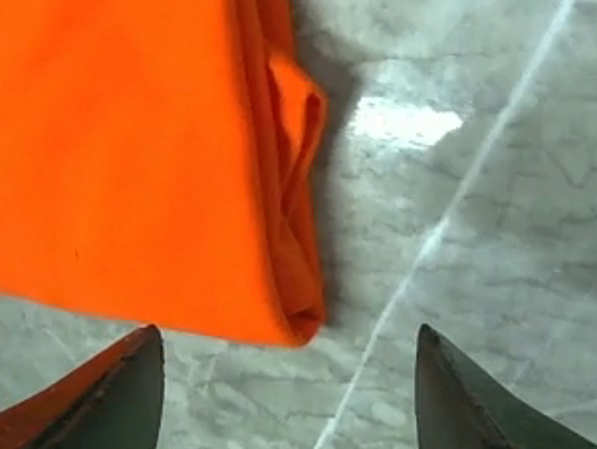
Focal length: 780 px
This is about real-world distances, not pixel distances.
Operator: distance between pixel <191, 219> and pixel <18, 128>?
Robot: 5.9 cm
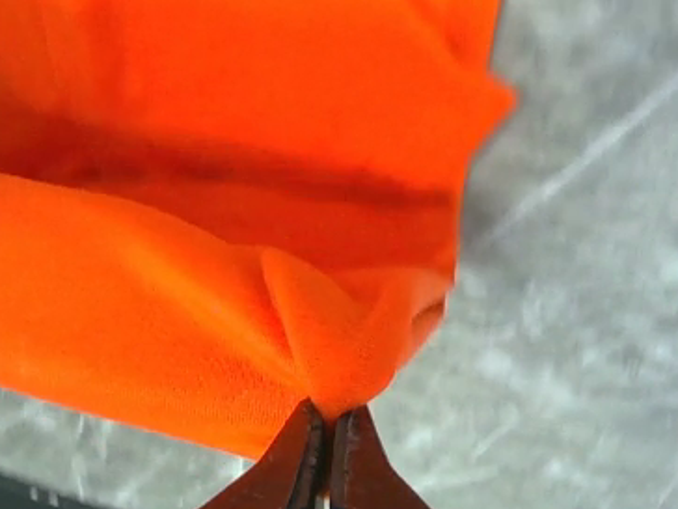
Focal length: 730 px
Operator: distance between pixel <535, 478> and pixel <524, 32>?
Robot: 20.9 cm
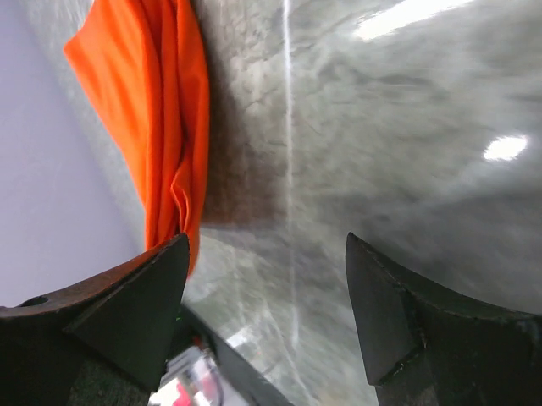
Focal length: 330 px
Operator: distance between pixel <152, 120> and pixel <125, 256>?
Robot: 72.2 cm
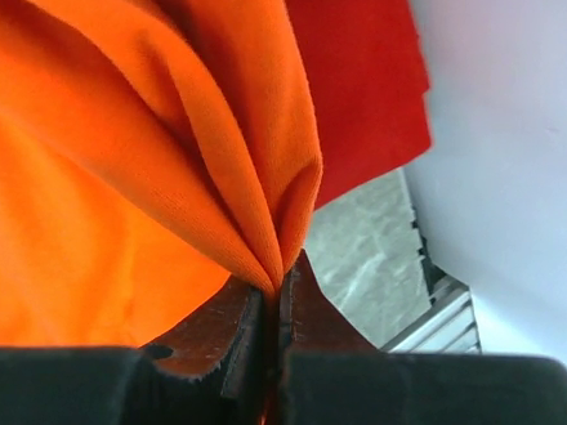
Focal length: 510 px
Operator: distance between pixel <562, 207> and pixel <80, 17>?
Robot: 28.3 cm
